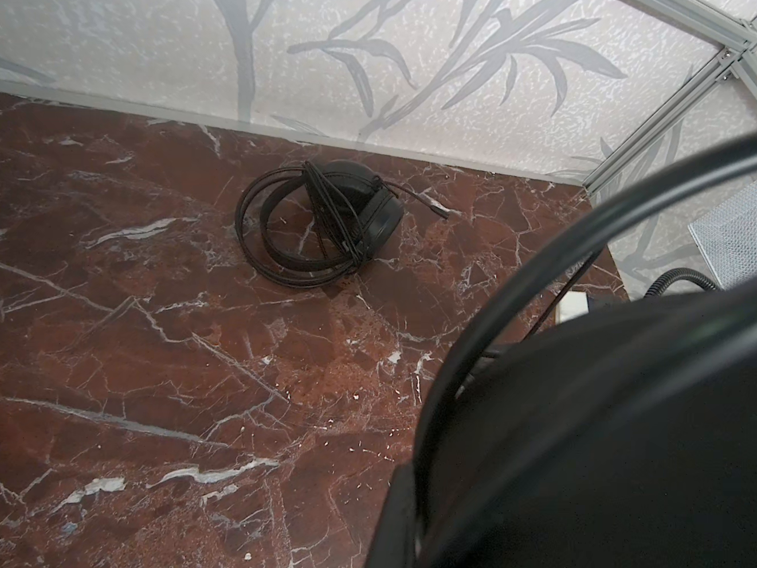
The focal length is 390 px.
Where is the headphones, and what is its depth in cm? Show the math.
Location: (355, 203)
Endpoints: (316, 164), (360, 267)
Size in pixels = √((360 − 316)² + (267 − 164)²) = 112 px
Actual size ≈ 15.2 cm
Depth = focal length × actual size / size in pixels = 390 × 15.2 / 112 = 52.9 cm
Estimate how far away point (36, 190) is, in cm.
47.5
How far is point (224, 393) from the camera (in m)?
0.46
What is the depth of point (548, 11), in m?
0.61
